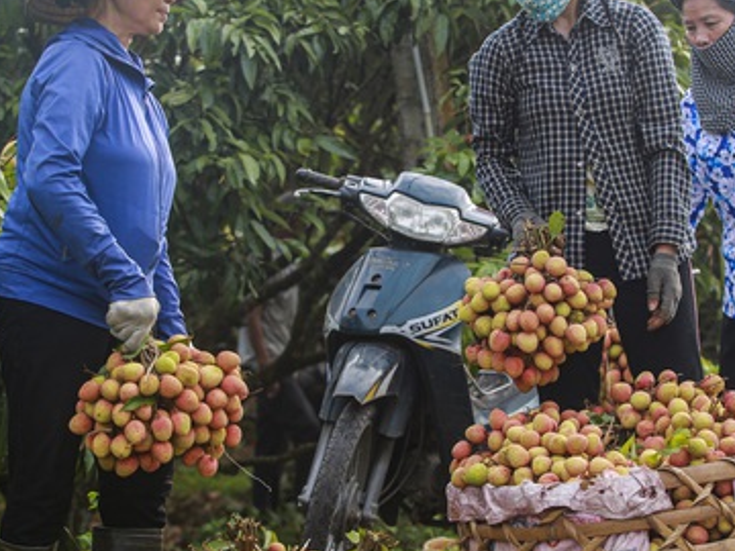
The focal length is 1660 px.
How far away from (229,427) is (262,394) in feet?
15.3

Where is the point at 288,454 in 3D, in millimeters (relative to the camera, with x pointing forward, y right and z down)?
(8393, -397, 903)

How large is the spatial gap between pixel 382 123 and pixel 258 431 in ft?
6.86

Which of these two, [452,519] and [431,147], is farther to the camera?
[431,147]

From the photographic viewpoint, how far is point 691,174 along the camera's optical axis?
19.0 ft

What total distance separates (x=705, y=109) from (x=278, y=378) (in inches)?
135

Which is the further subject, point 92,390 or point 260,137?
point 260,137

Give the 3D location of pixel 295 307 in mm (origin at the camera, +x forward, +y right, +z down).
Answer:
(9392, -410, 179)

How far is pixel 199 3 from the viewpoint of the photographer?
7145 mm

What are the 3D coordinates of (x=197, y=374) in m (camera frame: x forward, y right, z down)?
(4.37, -0.45, 0.26)

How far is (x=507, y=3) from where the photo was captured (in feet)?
24.9

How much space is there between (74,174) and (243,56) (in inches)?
107

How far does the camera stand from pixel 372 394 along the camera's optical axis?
229 inches

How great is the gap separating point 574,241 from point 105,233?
171 centimetres

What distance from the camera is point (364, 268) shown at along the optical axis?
615cm

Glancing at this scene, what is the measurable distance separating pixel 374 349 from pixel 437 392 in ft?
0.99

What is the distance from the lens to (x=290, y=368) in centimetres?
876

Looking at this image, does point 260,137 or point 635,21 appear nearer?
point 635,21

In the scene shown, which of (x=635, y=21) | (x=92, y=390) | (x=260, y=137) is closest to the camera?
(x=92, y=390)

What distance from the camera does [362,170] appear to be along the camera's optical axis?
851 cm

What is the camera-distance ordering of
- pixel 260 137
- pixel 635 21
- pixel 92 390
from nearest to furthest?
1. pixel 92 390
2. pixel 635 21
3. pixel 260 137

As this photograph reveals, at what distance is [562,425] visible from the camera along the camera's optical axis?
4.84 meters

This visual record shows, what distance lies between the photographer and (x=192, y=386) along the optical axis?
14.3ft
